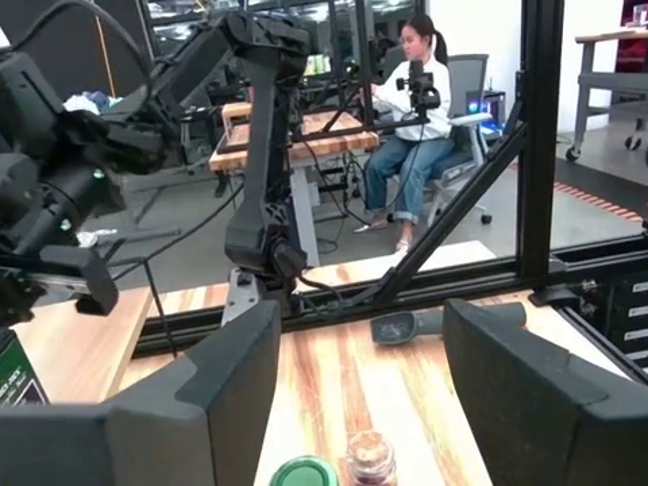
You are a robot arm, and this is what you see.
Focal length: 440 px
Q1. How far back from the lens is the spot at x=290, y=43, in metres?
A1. 0.538m or so.

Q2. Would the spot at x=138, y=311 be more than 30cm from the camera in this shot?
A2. Yes

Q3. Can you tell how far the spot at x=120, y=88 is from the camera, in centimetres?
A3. About 428.5cm from the camera.

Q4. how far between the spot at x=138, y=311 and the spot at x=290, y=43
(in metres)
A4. Close to 0.359m.

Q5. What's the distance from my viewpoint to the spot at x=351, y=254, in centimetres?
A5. The spot at x=351, y=254 sits about 277.7cm away.

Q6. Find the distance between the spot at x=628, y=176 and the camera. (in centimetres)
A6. That's 301.8cm.

